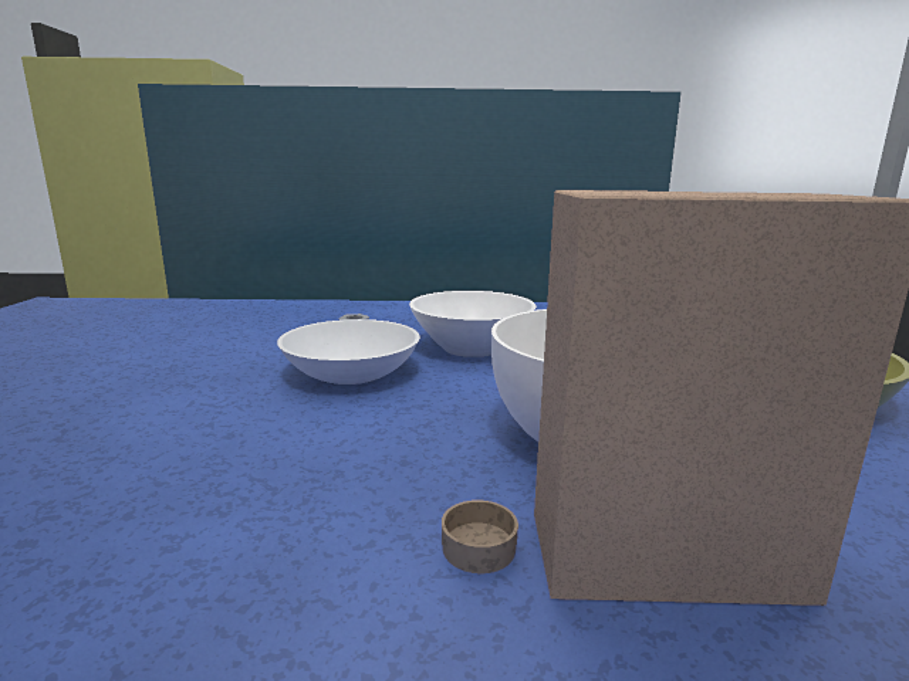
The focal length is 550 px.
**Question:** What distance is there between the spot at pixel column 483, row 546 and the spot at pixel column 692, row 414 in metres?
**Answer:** Roughly 0.09m

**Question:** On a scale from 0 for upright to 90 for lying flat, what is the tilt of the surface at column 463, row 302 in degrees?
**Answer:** Roughly 30°

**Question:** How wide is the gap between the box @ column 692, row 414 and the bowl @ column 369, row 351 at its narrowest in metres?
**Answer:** Roughly 0.16m

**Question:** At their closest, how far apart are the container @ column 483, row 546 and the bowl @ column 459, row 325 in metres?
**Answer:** Roughly 0.20m

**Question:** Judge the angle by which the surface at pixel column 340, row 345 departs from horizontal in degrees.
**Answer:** Roughly 43°

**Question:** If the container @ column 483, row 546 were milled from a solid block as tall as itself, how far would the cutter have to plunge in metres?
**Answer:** Roughly 0.01m

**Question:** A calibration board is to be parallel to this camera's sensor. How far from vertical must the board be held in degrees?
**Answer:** Roughly 17°

